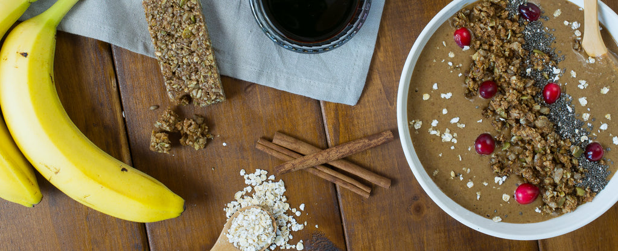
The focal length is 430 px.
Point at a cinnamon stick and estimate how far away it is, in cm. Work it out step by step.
Pixel: (337, 164)
Edges: (274, 136), (390, 184)
Size in pixels = √((390 - 274)² + (184 - 136)²) = 126 px
Actual size ≈ 8.5 cm
Depth = focal length · actual size / size in pixels = 430 · 8.5 / 126 = 29.0 cm
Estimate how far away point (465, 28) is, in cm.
26.8
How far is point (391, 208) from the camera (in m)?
0.302
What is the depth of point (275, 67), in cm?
28.7
